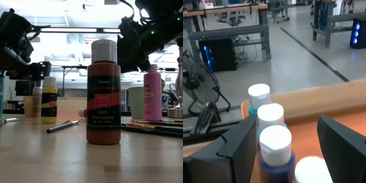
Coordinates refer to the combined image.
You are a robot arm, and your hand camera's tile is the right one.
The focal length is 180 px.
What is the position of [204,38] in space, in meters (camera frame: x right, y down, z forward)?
(-0.987, -0.756, 2.461)

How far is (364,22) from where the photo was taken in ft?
9.50

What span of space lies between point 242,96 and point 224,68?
856mm

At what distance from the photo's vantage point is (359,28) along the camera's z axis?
2.94 meters

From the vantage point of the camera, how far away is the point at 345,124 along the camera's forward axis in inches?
11.70

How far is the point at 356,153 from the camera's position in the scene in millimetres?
64

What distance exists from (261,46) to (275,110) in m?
3.40

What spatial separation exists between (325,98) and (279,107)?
0.14m

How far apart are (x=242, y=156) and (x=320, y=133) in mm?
48

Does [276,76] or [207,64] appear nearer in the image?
[276,76]

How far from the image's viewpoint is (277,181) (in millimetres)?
151

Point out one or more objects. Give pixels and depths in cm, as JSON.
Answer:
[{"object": "white cap", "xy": [275, 141], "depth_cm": 14.1}]

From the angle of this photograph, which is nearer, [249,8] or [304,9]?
[249,8]

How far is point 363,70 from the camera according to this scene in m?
2.41

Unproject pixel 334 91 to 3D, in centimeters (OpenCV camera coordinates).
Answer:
(10.0, 0.0, 29.2)

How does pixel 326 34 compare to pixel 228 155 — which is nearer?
pixel 228 155

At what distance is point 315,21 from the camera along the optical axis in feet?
11.66

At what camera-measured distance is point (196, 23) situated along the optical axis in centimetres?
273.2
